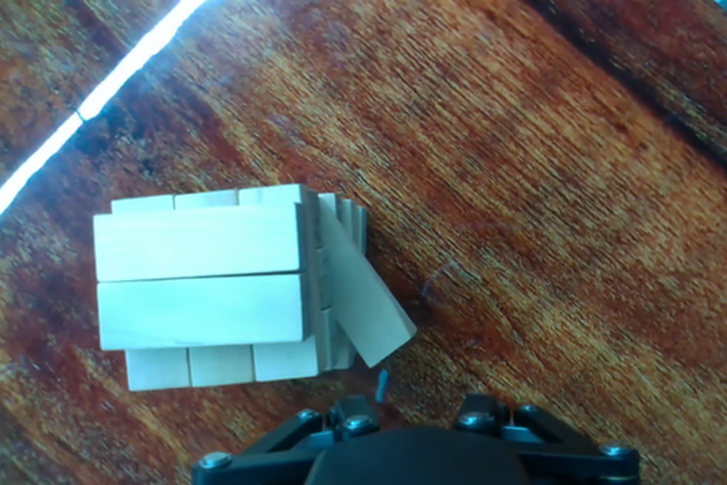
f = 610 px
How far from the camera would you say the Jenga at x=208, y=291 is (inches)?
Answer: 8.9
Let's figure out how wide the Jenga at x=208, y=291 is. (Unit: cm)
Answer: 7.6
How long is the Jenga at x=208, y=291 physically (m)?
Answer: 0.108
